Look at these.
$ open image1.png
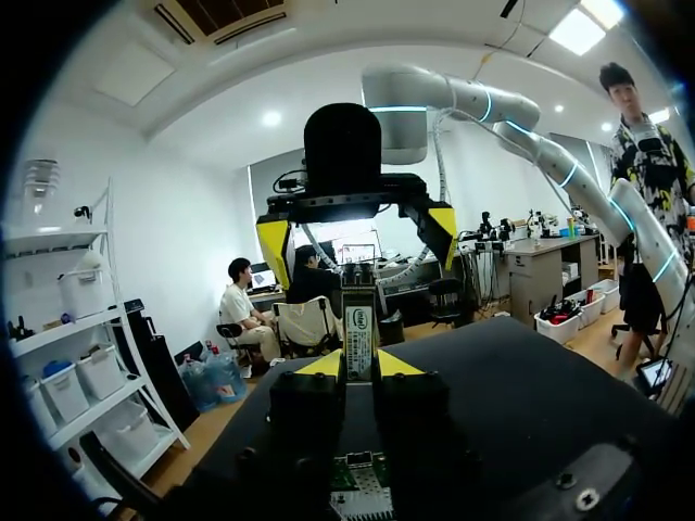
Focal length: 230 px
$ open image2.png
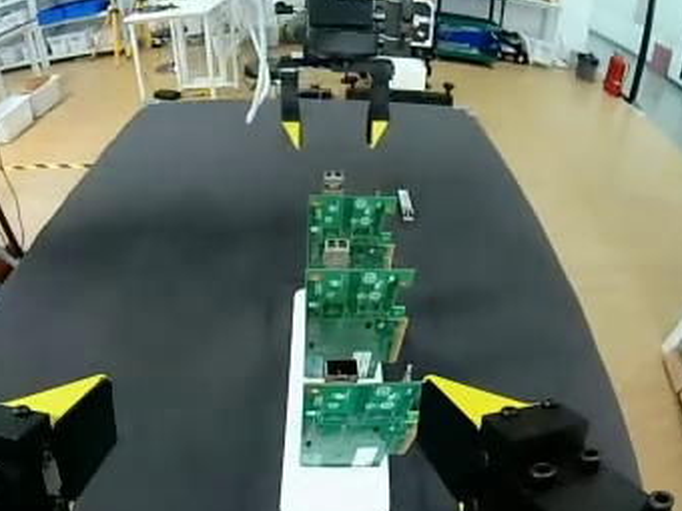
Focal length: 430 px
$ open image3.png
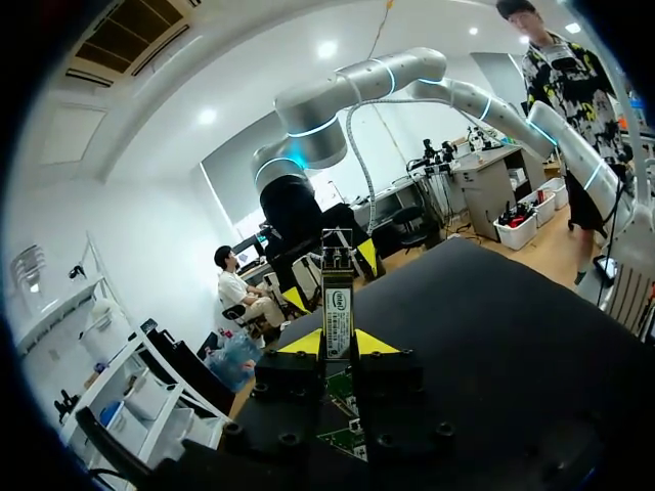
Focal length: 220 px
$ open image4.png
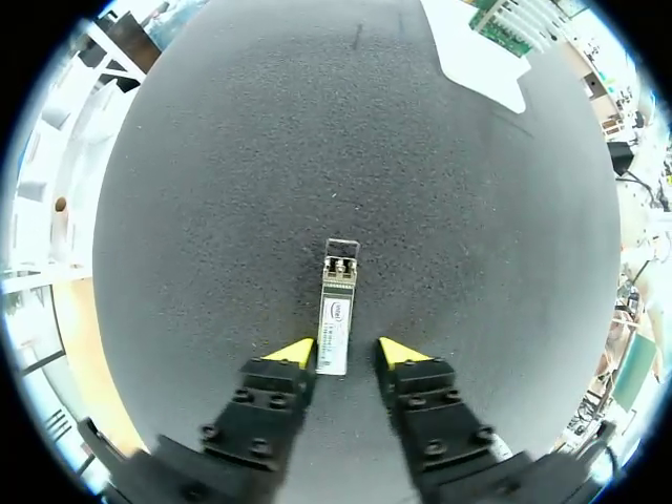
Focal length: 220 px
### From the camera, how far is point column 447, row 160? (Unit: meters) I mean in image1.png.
It's about 2.75 m away.

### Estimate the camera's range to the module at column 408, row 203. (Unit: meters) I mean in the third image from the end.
Close to 0.55 m.

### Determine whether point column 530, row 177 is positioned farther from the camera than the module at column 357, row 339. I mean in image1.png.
yes

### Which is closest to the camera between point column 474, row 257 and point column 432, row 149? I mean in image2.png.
Should be point column 474, row 257.

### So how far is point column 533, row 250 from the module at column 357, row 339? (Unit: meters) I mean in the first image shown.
I'd say 1.98 m.

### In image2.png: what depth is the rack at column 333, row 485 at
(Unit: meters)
Maybe 0.28 m.

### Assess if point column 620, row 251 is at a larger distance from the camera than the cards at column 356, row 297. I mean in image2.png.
yes

